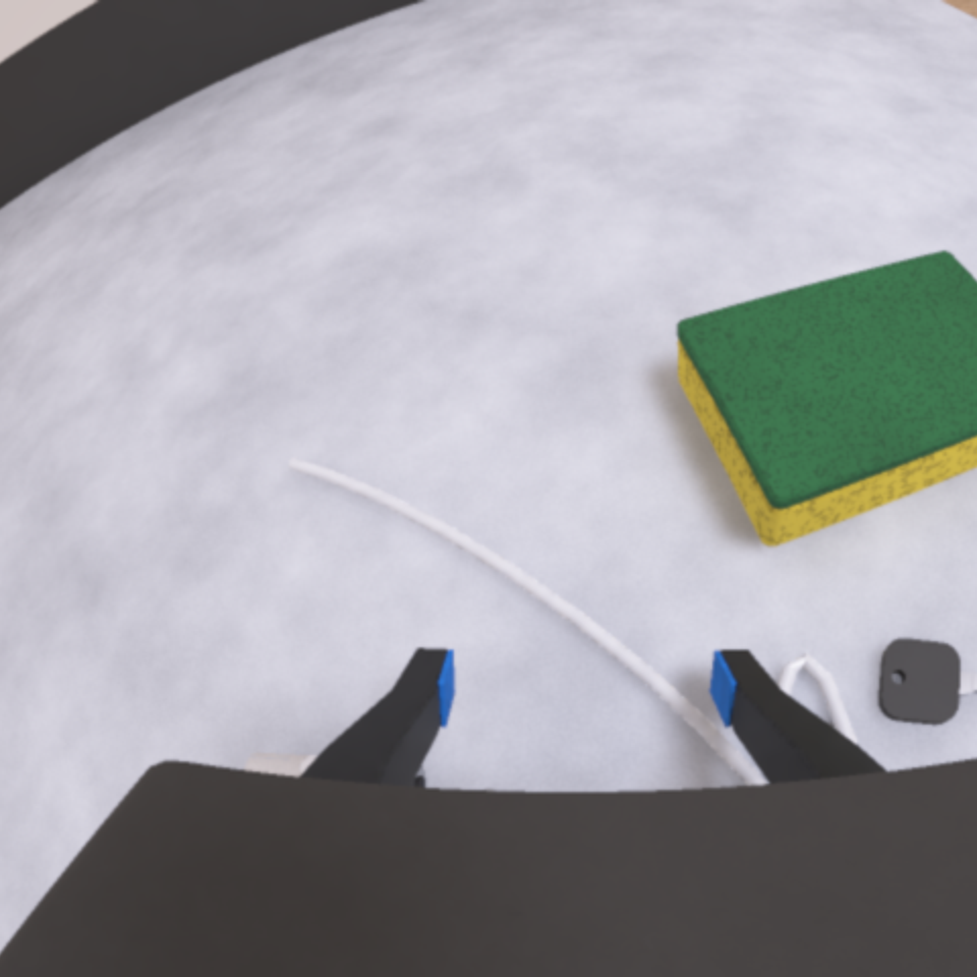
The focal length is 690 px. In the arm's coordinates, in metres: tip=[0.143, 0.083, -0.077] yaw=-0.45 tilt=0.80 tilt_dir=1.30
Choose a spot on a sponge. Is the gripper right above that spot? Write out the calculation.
Sponge: pixel (861, 389)
Going straight down, the gripper lands at: (594, 696)
Gap right in the image ≈ 0.083 m
Gap up in the image ≈ 0.074 m
Image right, in the arm's axes = (cos(yaw), sin(yaw)) = (cos(-0.45), sin(-0.45)) = (0.900, -0.435)
Image up, in the arm's axes = (-sin(yaw), cos(yaw)) = (0.435, 0.900)
Move = gap right · image right + gap up · image up = 0.083 · (0.900, -0.435) + 0.074 · (0.435, 0.900) = (0.107, 0.030) m
Goal = tip + move = (0.143, 0.083) + (0.107, 0.030) = (0.250, 0.113) m
Length of the move = √(0.107² + 0.030²) = 0.111 m
Lined up (within 0.02 m)? 0.111 ≥ 0.02, so no
